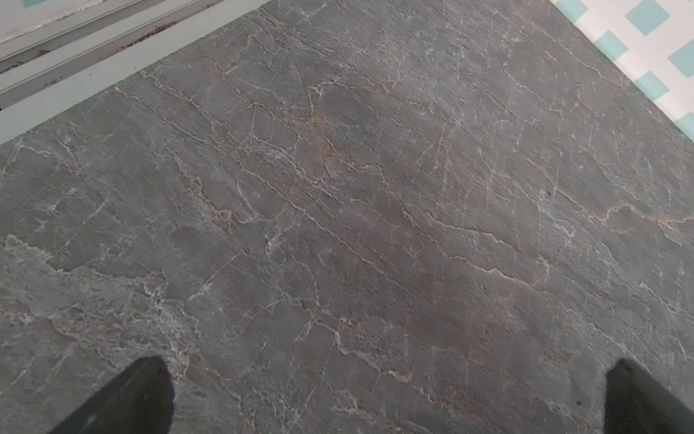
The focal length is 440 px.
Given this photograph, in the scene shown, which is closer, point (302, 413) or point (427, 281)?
point (302, 413)

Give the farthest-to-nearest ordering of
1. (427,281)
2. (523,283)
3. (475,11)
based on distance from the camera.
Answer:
1. (475,11)
2. (523,283)
3. (427,281)

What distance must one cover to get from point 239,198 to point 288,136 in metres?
0.048

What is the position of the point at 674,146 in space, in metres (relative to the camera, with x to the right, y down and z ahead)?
(0.323, -0.065, 0.405)

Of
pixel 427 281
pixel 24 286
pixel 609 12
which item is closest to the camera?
pixel 24 286

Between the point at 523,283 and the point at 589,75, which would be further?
the point at 589,75

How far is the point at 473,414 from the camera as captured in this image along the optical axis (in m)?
0.257

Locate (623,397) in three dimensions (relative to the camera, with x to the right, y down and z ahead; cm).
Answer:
(5.5, 3.3, 9.1)

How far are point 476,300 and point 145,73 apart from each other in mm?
235

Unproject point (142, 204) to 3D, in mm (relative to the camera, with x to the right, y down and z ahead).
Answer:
(-102, -8, 233)

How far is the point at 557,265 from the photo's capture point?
1.020 feet

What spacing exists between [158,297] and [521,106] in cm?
29.6

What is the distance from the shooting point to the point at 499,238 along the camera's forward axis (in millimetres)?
301

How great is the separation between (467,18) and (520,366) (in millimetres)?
265

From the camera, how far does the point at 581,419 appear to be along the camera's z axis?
27.8 centimetres

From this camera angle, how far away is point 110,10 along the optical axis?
305mm

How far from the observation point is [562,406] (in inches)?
10.90

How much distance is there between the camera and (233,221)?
0.246 m

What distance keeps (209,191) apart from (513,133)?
0.764 feet

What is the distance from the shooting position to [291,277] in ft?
0.811

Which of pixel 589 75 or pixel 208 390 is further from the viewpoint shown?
pixel 589 75

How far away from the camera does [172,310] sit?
224 mm

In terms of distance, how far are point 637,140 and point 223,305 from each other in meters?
0.384
